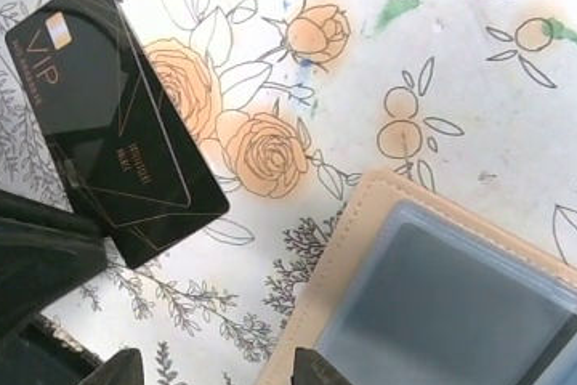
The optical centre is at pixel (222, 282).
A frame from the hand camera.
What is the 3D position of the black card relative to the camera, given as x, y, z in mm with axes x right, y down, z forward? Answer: (-32, -40, 228)
